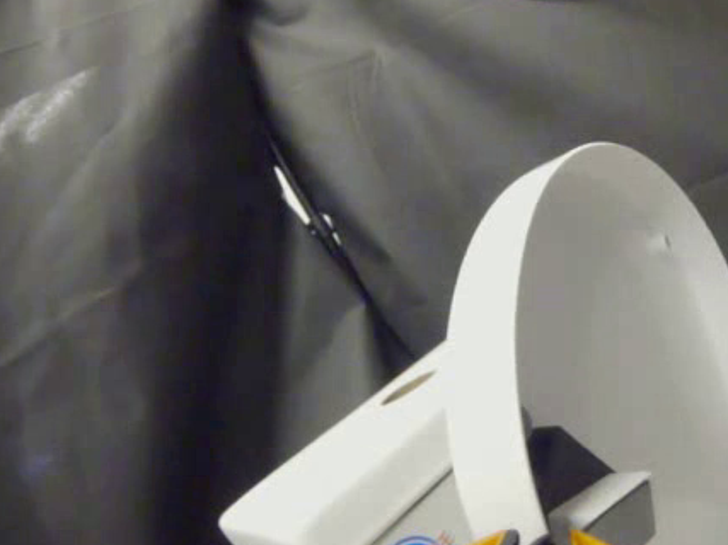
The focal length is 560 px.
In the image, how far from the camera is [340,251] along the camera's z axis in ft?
2.546

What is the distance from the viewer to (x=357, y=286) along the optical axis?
0.764 m

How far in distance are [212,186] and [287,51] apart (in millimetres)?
266

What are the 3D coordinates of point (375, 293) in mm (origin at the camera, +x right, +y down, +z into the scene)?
(16, 34, 782)

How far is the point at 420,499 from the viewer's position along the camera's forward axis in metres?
0.241

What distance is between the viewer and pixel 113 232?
551mm

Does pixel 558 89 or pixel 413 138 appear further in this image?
pixel 413 138

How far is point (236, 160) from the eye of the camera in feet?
2.310

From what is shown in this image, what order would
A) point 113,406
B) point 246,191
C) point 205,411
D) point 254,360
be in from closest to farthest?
point 113,406, point 205,411, point 254,360, point 246,191

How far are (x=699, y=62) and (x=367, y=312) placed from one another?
1.814 feet

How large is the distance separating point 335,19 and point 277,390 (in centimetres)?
57.0

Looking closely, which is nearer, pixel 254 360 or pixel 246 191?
pixel 254 360

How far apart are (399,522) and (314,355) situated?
1.509ft

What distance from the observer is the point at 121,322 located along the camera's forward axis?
0.526 metres

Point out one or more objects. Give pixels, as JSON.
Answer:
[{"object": "toilet lid", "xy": [621, 334]}, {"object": "tank", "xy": [331, 494]}]

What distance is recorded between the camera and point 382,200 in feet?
2.441

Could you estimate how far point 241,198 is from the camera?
27.59 inches

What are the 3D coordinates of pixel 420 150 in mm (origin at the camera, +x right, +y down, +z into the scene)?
(66, -181, 710)
